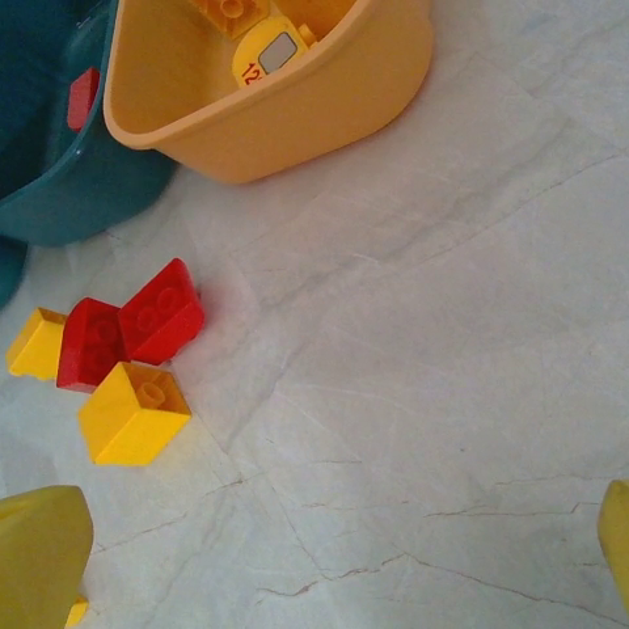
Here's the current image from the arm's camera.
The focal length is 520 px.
Which side of the yellow brick located at (33, 354), left or right from the camera's view, is nearer to the yellow lego located at (135, 412) for a hand to reach in?
right
Would cropping away the left half of the photo leave the yellow lego located at (135, 412) in it?
no
To keep the part of the orange tub located at (176, 101) in view, which half of the photo should you cover, the left or right?
right
